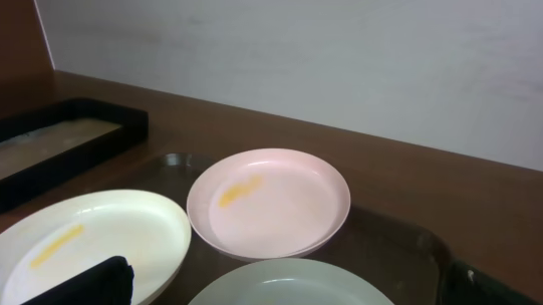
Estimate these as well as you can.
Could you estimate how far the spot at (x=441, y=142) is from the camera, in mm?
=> It's 570 mm away.
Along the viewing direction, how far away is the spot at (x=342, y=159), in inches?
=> That's 21.1 in.
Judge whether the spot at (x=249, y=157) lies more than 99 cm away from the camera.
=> No.
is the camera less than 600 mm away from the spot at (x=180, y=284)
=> Yes.
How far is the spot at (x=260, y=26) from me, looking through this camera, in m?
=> It's roughly 0.637 m from the lens.
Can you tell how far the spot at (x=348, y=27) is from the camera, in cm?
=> The camera is 56.4 cm from the spot at (x=348, y=27).
